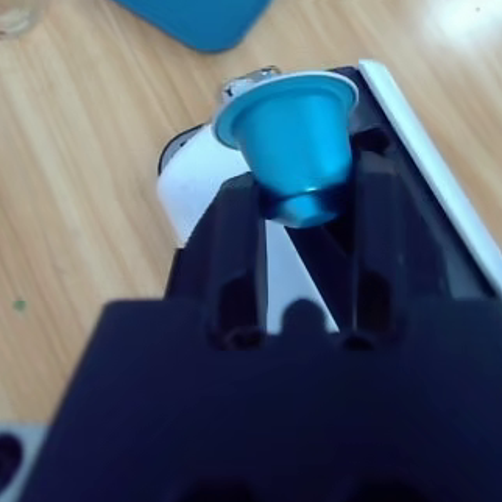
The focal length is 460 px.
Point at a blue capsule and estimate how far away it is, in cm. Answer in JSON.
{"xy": [287, 145], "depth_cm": 11.3}
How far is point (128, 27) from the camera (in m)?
0.375
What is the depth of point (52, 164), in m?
0.335
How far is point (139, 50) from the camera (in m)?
0.372
